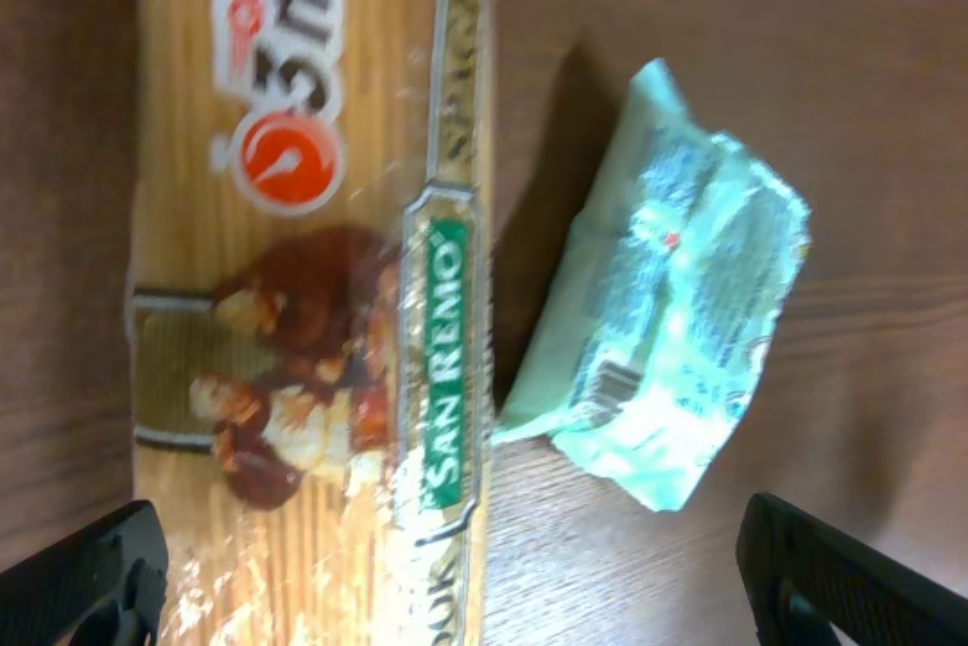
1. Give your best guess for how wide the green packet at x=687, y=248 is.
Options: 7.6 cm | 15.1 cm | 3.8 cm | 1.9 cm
7.6 cm
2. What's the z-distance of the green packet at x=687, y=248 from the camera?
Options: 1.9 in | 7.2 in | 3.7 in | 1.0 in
7.2 in
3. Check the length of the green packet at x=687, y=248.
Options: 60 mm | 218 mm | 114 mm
114 mm
